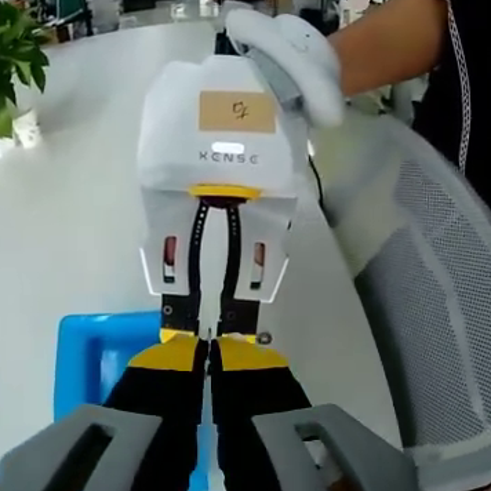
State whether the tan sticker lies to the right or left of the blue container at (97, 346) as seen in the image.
right
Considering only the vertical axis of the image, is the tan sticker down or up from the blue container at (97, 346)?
up
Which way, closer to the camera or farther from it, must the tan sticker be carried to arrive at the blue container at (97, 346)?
farther
